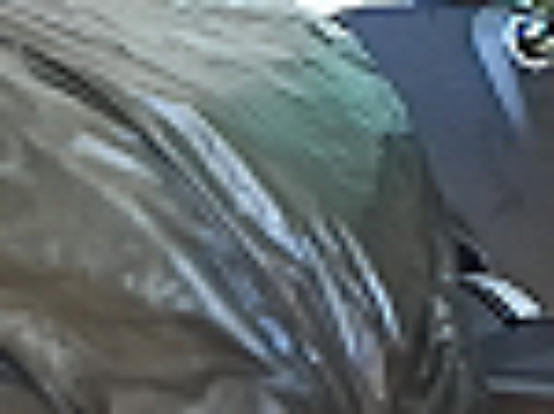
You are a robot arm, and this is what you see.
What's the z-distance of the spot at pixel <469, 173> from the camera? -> 58.2 cm
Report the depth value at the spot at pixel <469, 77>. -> 61.2 cm
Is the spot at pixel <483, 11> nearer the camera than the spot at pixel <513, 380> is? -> No
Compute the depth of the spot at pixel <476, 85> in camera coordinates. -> 61.4 cm
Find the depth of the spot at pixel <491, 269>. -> 50.9 cm
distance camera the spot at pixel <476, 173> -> 58.5 cm
